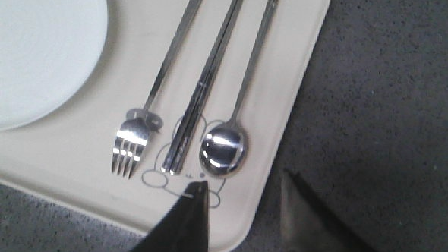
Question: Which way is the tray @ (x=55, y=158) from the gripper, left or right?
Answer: left

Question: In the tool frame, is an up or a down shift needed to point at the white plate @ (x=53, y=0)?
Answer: up

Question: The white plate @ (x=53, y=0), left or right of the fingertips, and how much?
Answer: left by 167 mm

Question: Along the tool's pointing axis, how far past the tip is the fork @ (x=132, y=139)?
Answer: roughly 181 mm

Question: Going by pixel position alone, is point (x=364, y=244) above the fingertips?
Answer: no

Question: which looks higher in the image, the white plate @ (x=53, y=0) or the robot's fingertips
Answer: the white plate @ (x=53, y=0)

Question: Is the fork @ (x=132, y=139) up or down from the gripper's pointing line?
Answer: down

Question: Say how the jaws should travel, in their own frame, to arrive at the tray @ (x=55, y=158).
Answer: left by 156 mm, then down by 78 mm, then forward by 175 mm

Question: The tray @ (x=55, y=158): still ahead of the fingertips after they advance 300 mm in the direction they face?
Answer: no

